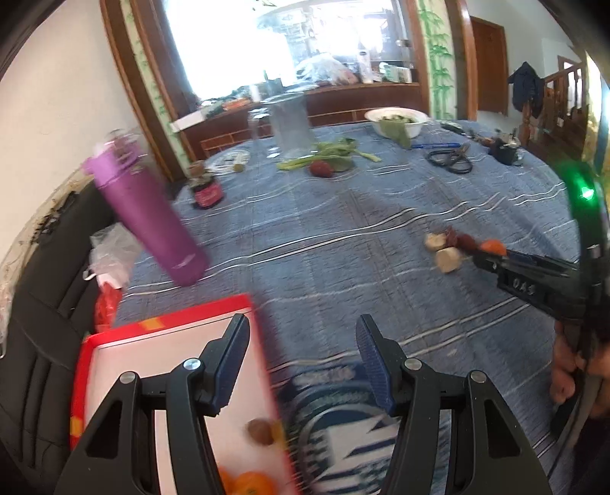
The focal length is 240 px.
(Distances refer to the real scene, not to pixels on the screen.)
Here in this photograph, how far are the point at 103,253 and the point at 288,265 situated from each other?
0.671 meters

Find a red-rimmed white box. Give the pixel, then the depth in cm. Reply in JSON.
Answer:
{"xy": [126, 343], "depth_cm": 22.5}

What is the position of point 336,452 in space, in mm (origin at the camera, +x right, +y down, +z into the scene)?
(24, 142, 126)

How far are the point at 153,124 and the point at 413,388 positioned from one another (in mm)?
1600

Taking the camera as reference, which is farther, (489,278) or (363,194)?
(363,194)

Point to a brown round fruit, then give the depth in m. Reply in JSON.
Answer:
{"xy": [261, 431], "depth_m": 0.136}

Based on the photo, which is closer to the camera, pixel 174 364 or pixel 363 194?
pixel 174 364

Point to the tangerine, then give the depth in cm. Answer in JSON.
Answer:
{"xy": [493, 247], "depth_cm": 17.9}

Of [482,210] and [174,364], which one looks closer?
[174,364]

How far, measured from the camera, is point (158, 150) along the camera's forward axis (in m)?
1.140

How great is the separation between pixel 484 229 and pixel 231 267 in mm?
339

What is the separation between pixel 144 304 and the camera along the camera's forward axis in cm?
27.8

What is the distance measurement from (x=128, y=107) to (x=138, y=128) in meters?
0.186

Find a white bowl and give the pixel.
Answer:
[397,120]

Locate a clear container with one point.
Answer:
(290, 126)

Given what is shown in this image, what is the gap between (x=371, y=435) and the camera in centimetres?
13.5

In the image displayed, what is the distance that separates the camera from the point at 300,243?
11.64 inches

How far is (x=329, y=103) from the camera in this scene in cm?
81.7

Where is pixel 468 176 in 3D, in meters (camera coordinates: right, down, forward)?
(0.296, -0.145, 0.325)

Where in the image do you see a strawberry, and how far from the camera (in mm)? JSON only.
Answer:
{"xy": [321, 168], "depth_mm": 392}

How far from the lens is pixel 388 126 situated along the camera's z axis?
0.429 meters

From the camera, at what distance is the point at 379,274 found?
0.780ft

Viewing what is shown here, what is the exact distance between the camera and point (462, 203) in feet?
0.897
